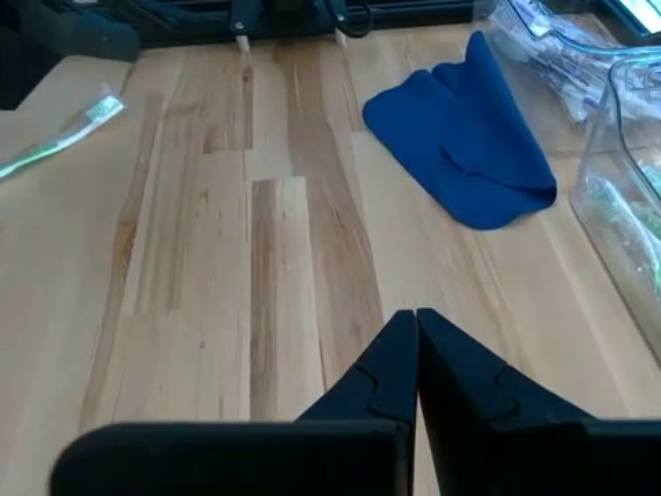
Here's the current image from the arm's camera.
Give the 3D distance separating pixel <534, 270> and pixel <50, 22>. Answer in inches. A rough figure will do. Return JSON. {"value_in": 13}
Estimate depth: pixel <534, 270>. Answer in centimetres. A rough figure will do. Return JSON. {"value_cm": 31}
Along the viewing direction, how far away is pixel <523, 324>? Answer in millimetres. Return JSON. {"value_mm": 284}
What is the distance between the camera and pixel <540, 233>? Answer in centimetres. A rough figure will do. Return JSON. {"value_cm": 32}
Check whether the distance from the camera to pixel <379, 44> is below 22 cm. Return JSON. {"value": false}
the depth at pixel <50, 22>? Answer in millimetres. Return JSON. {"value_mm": 273}
